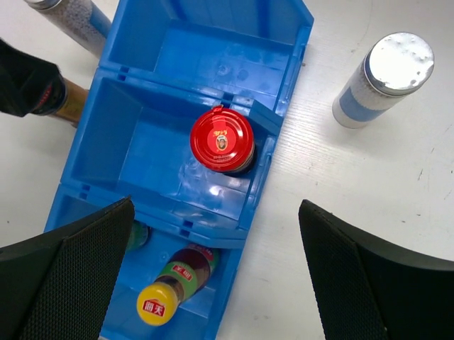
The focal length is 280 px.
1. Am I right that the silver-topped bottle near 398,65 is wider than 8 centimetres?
Nope
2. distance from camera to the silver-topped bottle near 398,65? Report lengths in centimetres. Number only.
25.6
